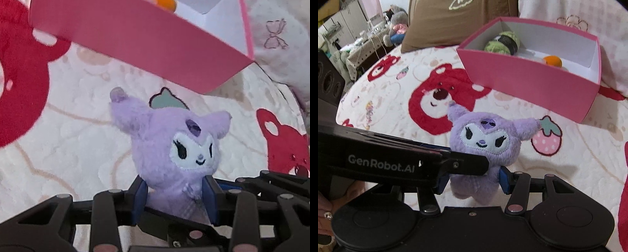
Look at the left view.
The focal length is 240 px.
In the real scene, pixel 205,90 and the pink patterned pillow at 299,9 are separated by 30.1 centimeters, point to point.
Seen from the camera, the open pink box at 123,24 lies at a depth of 25.4 centimeters.
From the viewpoint of this photo, the pink patterned pillow at 299,9 is 39.3 centimeters away.
By my estimate, the small purple plush toy at 171,149 is 14.7 centimeters from the camera.
The direct distance between the small purple plush toy at 171,149 and pixel 38,216 works out to 9.1 centimeters.
By my estimate, pixel 136,196 is 11.0 centimeters from the camera.
Pixel 205,90 has a depth from the camera of 35.3 centimeters.
